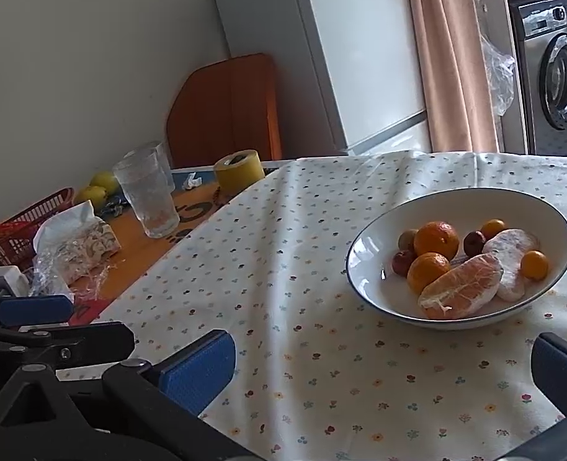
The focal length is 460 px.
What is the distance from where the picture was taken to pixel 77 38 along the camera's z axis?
1.267m

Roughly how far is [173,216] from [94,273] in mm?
155

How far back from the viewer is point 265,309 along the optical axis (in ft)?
1.471

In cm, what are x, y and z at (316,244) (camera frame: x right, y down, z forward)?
(3.8, 1.7, 54.2)

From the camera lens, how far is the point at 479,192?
450 mm

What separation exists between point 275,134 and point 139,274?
747 mm

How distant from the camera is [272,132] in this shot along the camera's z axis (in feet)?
4.153

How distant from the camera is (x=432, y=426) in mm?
281

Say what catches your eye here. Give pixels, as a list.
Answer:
- red basket (34, 219)

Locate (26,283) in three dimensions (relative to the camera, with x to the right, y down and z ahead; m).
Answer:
(-0.391, 0.078, 0.613)

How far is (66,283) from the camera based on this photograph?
0.642 meters

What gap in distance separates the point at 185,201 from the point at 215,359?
28.41 inches

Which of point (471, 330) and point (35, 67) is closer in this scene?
point (471, 330)

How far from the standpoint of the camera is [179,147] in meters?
1.508

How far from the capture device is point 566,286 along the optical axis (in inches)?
13.37

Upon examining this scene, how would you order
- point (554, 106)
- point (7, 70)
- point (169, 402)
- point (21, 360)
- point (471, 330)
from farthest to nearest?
point (554, 106) > point (7, 70) > point (471, 330) > point (21, 360) > point (169, 402)

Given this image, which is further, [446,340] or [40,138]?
[40,138]

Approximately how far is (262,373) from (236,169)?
1.410 ft
